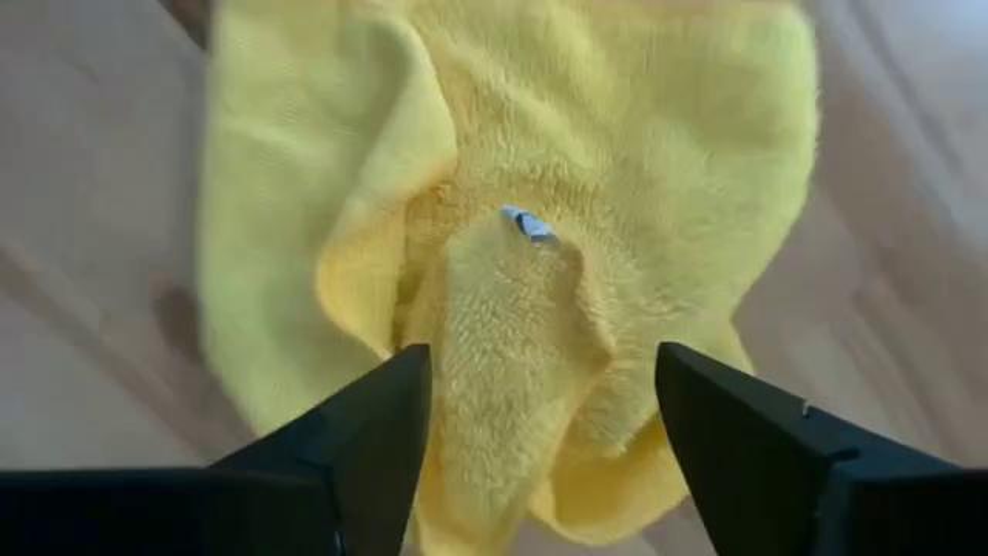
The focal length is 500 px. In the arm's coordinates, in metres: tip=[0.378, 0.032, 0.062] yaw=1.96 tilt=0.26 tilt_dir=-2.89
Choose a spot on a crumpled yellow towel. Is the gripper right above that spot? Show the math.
Crumpled yellow towel: at (510, 309)
Where the gripper would land: (536, 333)
Error right in the image ≈ -0.007 m
Error up in the image ≈ 0.006 m
Image right, in the arm's axes = (cos(yaw), sin(yaw)) = (cos(1.96), sin(1.96)) = (-0.379, 0.925)
Image up, in the arm's axes = (-sin(yaw), cos(yaw)) = (-0.925, -0.379)
Move = error right × image right + error up × image up = -0.007 × (-0.379, 0.925) + 0.006 × (-0.925, -0.379) = (-0.003, -0.009) m
Target = tip + move = (0.378, 0.032) + (-0.003, -0.009) = (0.375, 0.023) m
Distance to move = √((-0.003)² + (-0.009)²) = 0.009 m
Lined up (within 0.02 m)? 0.009 < 0.02, so yes
